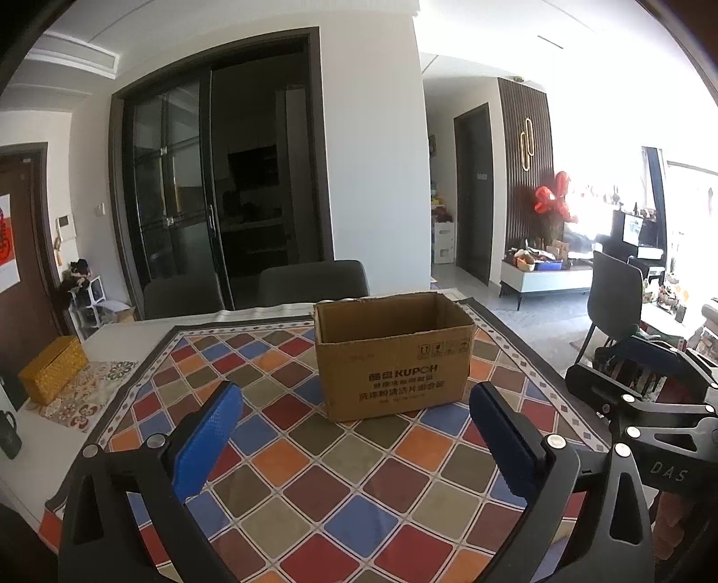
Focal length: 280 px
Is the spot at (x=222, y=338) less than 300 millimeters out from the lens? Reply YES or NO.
NO.
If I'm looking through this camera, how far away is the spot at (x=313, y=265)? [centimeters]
92.1 centimeters.
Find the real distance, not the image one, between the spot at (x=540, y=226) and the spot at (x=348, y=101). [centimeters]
231.8 centimeters.
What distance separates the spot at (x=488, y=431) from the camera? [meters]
0.092 meters.
